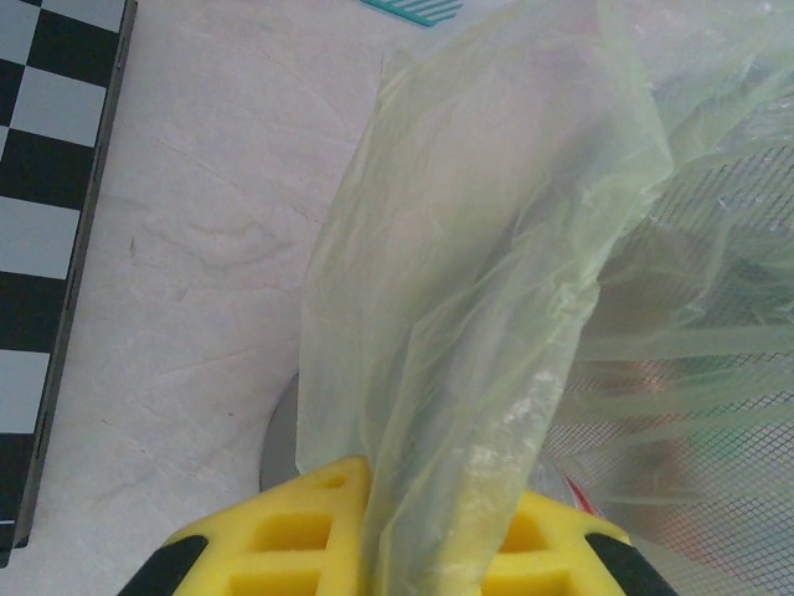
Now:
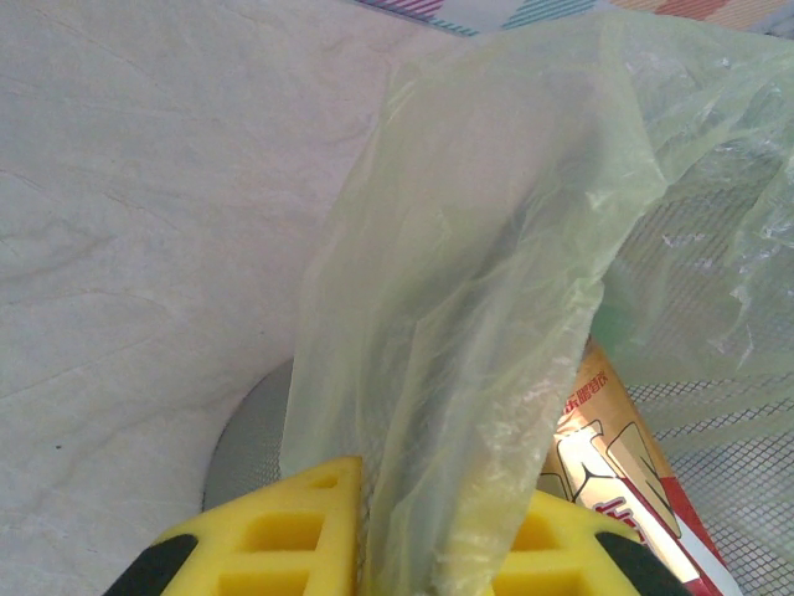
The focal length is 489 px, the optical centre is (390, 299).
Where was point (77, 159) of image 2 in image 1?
[275, 175]
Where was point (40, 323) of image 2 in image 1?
[231, 307]
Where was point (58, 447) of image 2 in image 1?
[231, 414]
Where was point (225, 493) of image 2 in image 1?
hidden
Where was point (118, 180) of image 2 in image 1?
[303, 196]
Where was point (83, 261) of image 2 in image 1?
[269, 260]
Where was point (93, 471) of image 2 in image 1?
[253, 440]
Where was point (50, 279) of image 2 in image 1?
[242, 272]
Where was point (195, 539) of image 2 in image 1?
on the gripper
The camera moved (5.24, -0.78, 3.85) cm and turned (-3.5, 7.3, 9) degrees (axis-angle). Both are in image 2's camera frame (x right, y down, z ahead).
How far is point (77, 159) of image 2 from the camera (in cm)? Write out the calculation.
Match in image 1: (275, 175)
Lens distortion: small
Corrected for the turn = (275, 175) rotated by (3.5, -7.3, -9) degrees = (183, 163)
Parallax in x = 183 − 77 = 106 px
Pixels from centre = 183 − 390 = -207 px
Depth = (focal length × move right − pixels from centre × move ahead) ÷ parallax = (489 × 5.24 − (-207) × 3.85) ÷ 106 = (2562.36 − (-796.95)) ÷ 106 = 3359.31 ÷ 106 = 31.7 cm
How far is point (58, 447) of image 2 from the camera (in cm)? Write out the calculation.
Match in image 1: (231, 414)
Lens distortion: small
Corrected for the turn = (231, 414) rotated by (3.5, -7.3, -9) degrees = (181, 417)
Parallax in x = 181 − 58 = 123 px
Pixels from centre = 181 − 390 = -209 px
Depth = (focal length × move right − pixels from centre × move ahead) ÷ parallax = (489 × 5.24 − (-209) × 3.85) ÷ 123 = (2562.36 − (-804.65)) ÷ 123 = 3367.01 ÷ 123 = 27.4 cm
